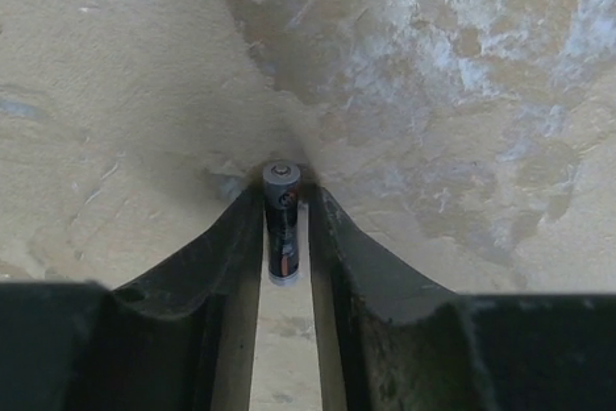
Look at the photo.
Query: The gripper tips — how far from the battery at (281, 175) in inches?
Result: 0.4
